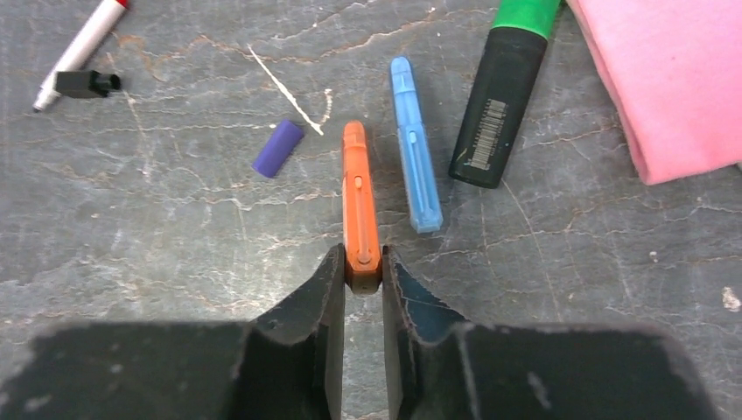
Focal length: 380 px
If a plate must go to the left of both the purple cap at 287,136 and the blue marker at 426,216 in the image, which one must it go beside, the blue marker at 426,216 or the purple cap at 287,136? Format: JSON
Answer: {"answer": "the purple cap"}
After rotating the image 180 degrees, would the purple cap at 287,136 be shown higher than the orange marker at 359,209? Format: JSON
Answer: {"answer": "no"}
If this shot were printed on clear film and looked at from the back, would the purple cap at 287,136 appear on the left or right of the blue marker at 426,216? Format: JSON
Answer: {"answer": "right"}
